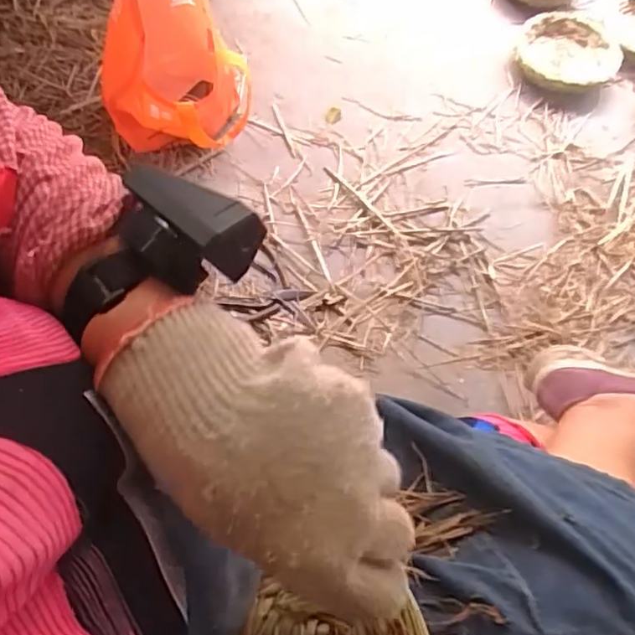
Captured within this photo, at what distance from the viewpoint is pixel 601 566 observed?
1.376 feet

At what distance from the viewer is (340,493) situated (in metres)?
0.23

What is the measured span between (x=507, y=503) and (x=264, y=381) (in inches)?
11.25

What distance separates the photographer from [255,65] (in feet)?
3.90

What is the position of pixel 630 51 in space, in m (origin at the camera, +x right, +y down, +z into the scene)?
(0.582, -0.504, 1.232)

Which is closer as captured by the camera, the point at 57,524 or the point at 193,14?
the point at 57,524

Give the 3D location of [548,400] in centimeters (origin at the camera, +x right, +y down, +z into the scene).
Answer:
(26.1, 9.4, 75.5)

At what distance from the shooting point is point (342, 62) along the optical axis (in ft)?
3.96

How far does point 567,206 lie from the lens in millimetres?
1092

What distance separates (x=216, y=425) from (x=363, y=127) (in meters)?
0.97

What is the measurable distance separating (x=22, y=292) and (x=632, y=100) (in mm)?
1243

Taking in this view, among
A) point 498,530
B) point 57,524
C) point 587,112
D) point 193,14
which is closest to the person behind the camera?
point 57,524

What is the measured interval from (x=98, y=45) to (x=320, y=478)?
3.842 ft

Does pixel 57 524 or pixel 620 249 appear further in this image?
pixel 620 249

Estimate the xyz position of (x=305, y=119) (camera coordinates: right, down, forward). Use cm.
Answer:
(-2.6, -36.6, 112.6)

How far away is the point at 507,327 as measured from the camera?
96.7 centimetres

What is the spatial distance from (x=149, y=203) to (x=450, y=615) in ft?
1.01

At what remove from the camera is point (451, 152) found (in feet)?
3.66

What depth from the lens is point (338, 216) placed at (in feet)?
3.34

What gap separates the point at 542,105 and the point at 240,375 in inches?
44.46

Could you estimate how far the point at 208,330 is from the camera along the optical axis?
9.91 inches

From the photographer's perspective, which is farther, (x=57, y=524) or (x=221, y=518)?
(x=221, y=518)

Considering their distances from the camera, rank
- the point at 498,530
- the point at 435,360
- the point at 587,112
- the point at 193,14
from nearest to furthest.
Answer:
the point at 498,530
the point at 435,360
the point at 193,14
the point at 587,112
